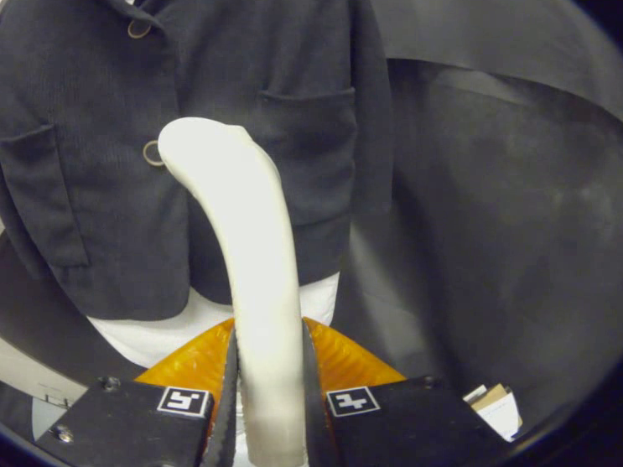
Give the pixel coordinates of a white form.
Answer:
[151, 334]

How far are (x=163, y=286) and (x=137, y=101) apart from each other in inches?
6.71

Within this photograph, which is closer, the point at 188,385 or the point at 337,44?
the point at 188,385

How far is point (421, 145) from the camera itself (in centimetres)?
46.6

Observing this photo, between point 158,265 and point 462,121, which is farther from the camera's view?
point 462,121

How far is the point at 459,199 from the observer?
43.7 cm

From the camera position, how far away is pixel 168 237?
190 millimetres

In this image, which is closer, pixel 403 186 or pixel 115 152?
pixel 115 152

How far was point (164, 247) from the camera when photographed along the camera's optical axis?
0.628 feet

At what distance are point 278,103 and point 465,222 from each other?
41.6 centimetres

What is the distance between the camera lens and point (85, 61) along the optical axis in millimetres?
96

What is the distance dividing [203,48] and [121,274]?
221mm

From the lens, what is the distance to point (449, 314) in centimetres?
53.0

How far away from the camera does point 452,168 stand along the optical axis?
42.5cm

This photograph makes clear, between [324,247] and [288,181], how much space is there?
0.090m

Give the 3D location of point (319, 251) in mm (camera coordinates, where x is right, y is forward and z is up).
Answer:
(8, 270, -21)

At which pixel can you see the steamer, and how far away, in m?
(251, 259), 0.115 m

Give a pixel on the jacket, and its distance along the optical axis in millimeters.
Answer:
(173,110), 149 millimeters

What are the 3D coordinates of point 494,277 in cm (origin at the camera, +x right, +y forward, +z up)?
(33.8, 40.3, -10.0)

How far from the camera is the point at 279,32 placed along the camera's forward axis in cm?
14.8
